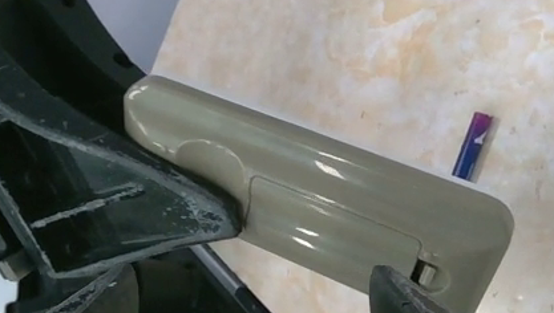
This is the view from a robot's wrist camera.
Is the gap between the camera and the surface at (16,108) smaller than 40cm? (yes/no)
yes
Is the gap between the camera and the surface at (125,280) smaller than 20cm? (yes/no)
yes
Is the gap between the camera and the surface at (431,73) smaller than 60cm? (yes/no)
yes
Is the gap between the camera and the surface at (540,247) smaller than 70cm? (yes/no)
yes
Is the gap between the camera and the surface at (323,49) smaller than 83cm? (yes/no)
yes
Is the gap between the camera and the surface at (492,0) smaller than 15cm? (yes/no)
no
